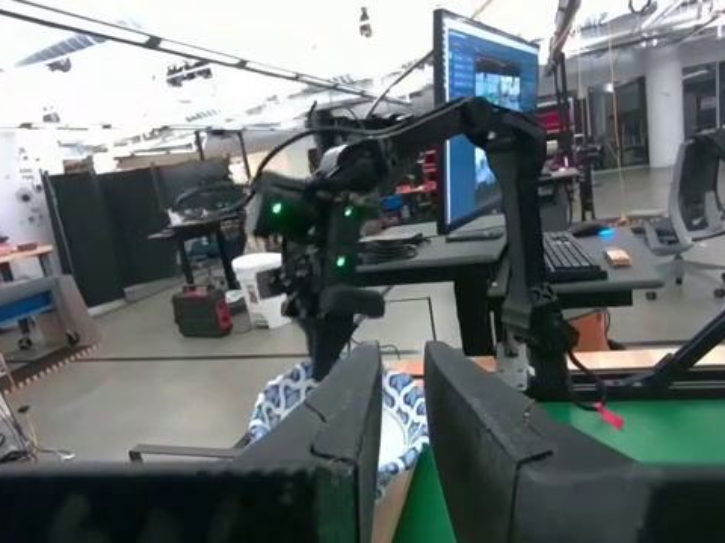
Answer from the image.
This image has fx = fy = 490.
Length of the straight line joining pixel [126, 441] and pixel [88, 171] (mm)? About 3926 mm, straight-line.
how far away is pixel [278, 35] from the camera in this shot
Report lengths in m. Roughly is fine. 4.89 m.
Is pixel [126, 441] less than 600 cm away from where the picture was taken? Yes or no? yes
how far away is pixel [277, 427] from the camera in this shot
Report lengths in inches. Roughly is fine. Its depth is about 3 in.
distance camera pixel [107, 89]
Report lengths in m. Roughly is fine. Its depth is about 5.30 m.
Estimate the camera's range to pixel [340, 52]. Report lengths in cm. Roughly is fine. Estimated at 498 cm.
